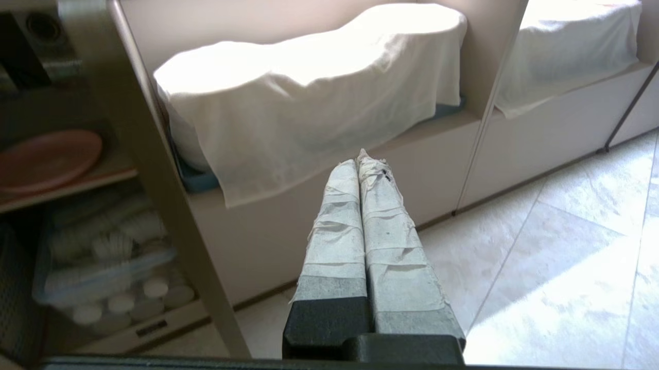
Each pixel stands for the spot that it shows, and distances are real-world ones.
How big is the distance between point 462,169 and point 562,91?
0.426 m

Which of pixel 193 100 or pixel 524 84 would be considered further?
pixel 524 84

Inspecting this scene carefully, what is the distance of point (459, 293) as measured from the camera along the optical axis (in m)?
1.001

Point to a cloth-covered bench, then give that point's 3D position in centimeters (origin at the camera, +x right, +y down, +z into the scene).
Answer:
(318, 87), at (-2.7, -21.9, 72.2)

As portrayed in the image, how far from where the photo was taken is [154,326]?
0.834 meters

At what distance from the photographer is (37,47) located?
2.274ft

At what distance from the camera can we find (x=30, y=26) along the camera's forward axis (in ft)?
2.187

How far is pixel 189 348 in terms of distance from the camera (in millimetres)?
886

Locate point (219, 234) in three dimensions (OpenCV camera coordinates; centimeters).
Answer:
(-25.2, 10.4, 74.7)

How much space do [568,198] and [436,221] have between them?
1.837ft

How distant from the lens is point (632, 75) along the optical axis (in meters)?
1.205

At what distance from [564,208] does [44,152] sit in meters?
1.596

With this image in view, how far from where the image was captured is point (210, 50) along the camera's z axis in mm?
764

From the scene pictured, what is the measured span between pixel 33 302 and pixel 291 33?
97.7 cm

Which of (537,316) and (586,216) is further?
(586,216)

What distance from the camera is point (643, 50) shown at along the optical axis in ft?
3.952

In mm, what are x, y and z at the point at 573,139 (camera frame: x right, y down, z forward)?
(957, -195, 1298)

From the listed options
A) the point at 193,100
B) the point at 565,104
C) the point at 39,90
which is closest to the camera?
the point at 193,100
